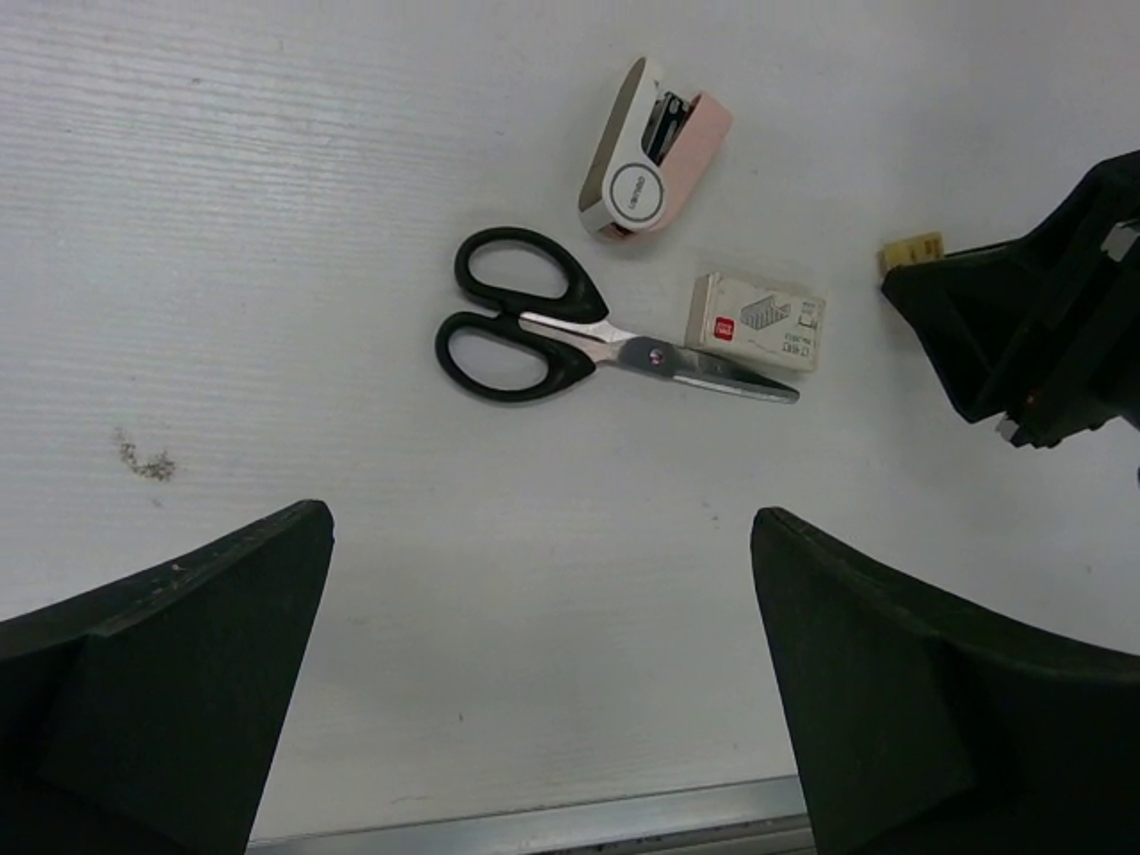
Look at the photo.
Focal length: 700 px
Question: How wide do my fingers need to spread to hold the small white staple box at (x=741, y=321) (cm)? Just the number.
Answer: 3

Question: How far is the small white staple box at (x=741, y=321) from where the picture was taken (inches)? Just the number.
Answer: 11

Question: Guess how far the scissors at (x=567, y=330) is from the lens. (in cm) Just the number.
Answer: 27

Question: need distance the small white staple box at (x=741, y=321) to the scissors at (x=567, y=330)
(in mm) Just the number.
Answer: 70

